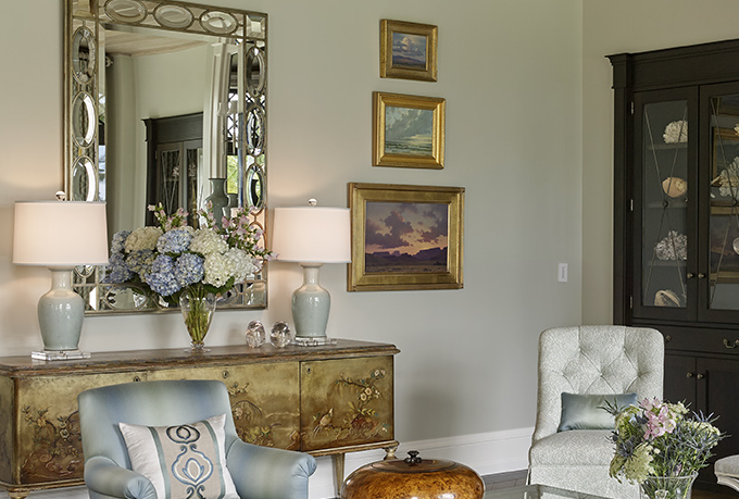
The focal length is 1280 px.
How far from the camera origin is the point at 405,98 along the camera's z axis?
6563 millimetres

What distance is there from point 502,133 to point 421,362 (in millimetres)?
1355

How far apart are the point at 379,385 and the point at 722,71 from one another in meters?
2.46

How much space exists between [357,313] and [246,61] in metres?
1.34

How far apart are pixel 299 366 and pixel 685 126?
2.60m

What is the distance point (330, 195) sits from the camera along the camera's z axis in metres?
6.33

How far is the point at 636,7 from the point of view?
7023mm

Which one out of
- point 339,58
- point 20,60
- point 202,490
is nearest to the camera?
point 202,490

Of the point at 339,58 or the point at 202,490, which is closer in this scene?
the point at 202,490

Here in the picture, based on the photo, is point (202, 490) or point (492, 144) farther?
point (492, 144)

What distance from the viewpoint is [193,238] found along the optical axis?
542 centimetres

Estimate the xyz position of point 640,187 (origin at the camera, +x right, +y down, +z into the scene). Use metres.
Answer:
(1.49, -0.34, 7.01)

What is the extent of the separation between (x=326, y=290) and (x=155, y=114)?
1.11 metres

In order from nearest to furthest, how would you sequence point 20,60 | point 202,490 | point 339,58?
point 202,490
point 20,60
point 339,58

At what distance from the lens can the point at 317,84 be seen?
6.27 m

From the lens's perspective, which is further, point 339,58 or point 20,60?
point 339,58

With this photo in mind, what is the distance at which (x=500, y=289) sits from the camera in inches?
275

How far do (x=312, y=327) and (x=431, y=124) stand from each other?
4.74 ft

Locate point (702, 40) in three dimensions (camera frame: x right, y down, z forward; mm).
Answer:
(1744, -1091, 6678)

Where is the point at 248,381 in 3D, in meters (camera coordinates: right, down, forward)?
(-0.51, 0.55, 5.37)

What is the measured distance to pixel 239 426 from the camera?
5.34 meters

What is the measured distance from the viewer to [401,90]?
659 centimetres

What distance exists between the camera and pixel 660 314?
22.4 feet
